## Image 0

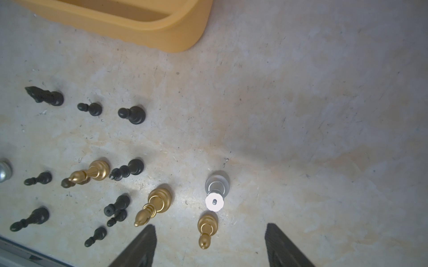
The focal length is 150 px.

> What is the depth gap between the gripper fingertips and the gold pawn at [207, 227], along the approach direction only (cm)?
5.6 cm
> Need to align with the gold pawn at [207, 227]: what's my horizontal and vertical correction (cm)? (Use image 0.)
0.7 cm to the left, then 8.4 cm down
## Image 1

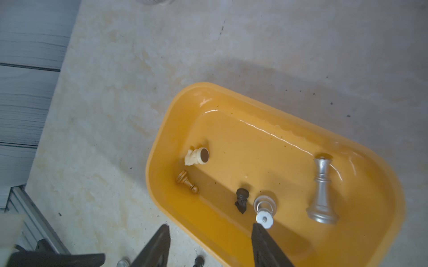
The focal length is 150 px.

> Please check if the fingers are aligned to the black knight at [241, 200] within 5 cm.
nope
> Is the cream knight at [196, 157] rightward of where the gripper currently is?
nope
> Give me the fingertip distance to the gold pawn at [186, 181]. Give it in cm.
15.2 cm
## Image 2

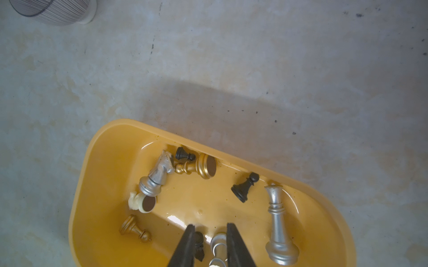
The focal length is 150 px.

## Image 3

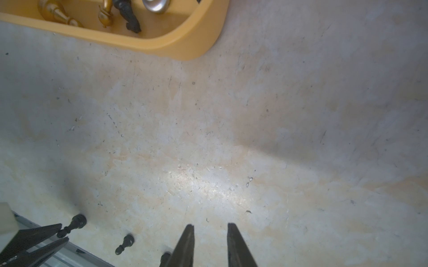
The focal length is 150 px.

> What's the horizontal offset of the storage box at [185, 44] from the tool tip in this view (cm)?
1.9 cm to the left
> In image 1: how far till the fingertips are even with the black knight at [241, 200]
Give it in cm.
9.0 cm
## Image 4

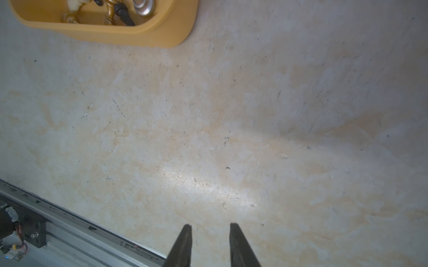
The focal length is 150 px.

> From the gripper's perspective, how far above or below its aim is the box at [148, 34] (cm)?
10.9 cm up
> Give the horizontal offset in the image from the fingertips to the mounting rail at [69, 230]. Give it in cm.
30.2 cm to the left
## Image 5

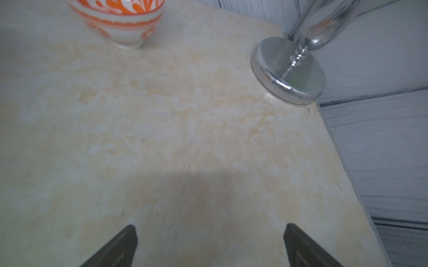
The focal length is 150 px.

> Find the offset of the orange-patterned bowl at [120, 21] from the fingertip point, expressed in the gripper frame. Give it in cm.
9.8 cm to the left, then 12.2 cm up, then 13.1 cm forward
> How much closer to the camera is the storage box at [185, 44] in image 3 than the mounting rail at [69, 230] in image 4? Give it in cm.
21.2 cm
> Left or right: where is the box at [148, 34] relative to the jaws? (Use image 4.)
left
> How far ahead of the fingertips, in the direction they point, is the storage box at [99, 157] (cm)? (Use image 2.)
7.5 cm
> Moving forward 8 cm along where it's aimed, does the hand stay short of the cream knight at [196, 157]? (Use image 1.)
yep
